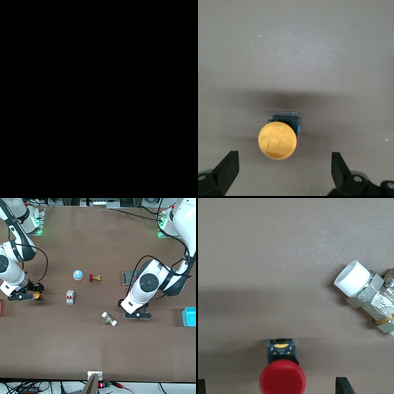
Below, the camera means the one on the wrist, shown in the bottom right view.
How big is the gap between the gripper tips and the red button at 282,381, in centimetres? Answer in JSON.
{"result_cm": 1.8}
